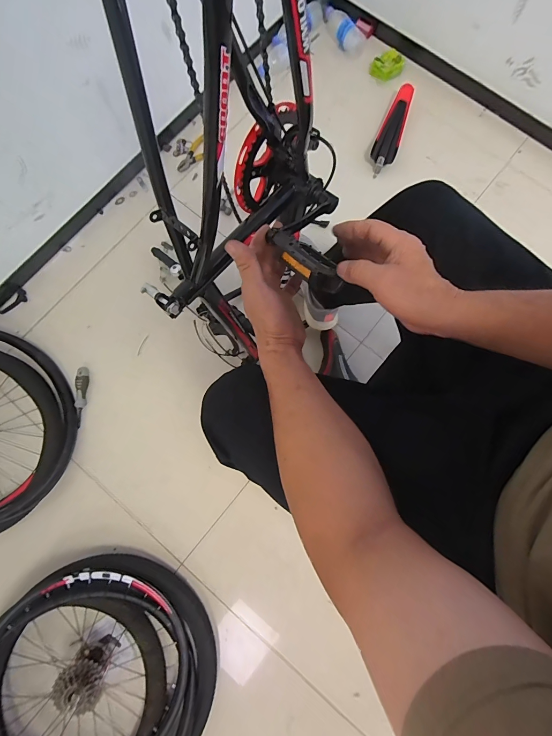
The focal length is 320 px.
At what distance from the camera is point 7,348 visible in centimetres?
89.4

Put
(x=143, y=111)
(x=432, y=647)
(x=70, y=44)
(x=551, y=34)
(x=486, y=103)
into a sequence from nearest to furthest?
1. (x=432, y=647)
2. (x=143, y=111)
3. (x=70, y=44)
4. (x=551, y=34)
5. (x=486, y=103)

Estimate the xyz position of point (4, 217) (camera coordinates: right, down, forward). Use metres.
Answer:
(-0.709, -0.394, 0.845)

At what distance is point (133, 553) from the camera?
856 mm

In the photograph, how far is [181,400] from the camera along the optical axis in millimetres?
978

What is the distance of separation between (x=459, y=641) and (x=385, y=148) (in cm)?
126.6

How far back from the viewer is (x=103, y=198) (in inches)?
39.61

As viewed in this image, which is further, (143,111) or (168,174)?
(168,174)

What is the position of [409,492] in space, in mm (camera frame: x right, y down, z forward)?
(149, 139, 362)

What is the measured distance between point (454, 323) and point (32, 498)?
3.441 feet

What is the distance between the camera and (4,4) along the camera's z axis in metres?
0.628

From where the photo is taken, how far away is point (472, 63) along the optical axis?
3.449ft

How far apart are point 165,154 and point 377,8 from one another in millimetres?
875

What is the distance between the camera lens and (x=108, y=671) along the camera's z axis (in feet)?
2.512

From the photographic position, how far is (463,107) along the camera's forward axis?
1120mm

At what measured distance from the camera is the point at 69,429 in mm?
906

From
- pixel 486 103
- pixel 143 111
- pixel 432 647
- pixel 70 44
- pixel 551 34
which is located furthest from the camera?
pixel 486 103

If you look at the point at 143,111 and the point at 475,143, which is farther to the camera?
the point at 475,143

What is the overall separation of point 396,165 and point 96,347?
1.123m

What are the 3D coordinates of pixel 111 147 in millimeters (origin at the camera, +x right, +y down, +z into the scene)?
(-449, -603, 882)

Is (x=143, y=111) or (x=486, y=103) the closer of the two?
(x=143, y=111)

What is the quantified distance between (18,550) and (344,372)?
994mm

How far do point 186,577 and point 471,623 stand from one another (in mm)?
874
